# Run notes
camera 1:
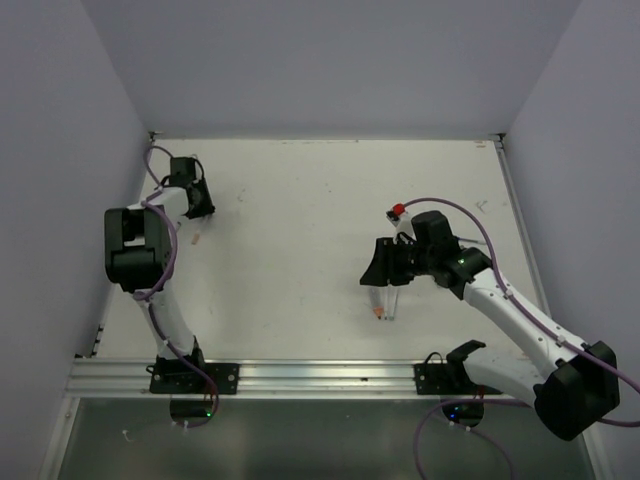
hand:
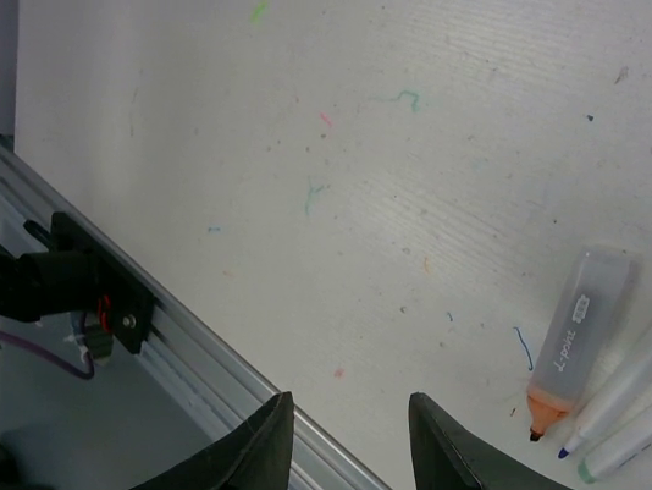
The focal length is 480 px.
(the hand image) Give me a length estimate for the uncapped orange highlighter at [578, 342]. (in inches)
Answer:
3.9 in.
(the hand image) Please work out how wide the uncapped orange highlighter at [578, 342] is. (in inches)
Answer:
1.0 in.
